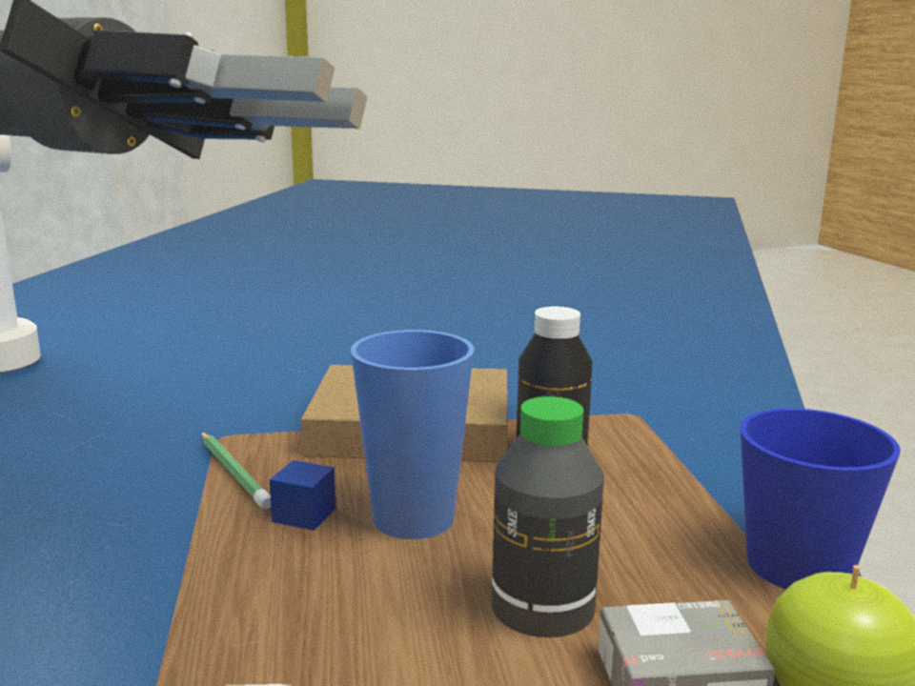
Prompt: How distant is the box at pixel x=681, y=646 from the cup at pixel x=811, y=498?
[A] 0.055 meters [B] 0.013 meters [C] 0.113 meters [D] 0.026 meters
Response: [C]

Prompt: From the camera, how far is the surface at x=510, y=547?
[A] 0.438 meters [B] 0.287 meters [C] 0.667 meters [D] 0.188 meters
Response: [A]

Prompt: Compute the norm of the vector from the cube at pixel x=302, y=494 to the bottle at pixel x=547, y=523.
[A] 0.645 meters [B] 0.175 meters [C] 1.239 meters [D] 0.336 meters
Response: [B]

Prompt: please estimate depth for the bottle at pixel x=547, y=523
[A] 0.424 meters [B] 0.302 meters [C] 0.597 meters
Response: [A]

